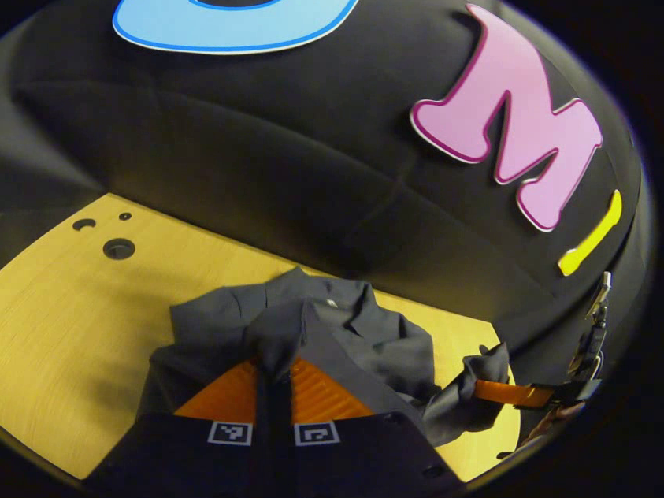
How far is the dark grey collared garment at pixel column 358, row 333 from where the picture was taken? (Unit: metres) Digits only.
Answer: 0.404
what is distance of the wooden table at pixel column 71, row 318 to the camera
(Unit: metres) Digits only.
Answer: 0.173
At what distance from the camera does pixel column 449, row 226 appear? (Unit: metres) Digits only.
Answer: 0.355
